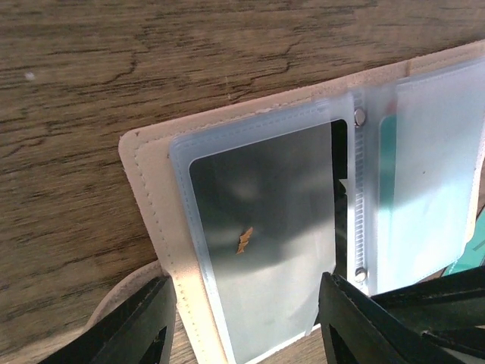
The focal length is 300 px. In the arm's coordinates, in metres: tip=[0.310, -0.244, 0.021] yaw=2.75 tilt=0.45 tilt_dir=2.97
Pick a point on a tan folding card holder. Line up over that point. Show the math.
Tan folding card holder: pixel (433, 90)
Where the gripper would land: (238, 279)
Error right in the picture ≈ 0.076 m
Error up in the picture ≈ 0.060 m
Picture right, in the arm's axes = (cos(yaw), sin(yaw)) = (cos(2.75), sin(2.75)) = (-0.924, 0.382)
Picture up, in the arm's axes = (-sin(yaw), cos(yaw)) = (-0.382, -0.924)
Move = error right · picture right + error up · picture up = 0.076 · (-0.924, 0.382) + 0.060 · (-0.382, -0.924) = (-0.093, -0.026) m
Goal = tip + move = (0.310, -0.244) + (-0.093, -0.026) = (0.217, -0.270) m
Distance to move = √((-0.093)² + (-0.026)²) = 0.097 m
Lined up before moving (within 0.02 m)? 0.097 ≥ 0.02, so no
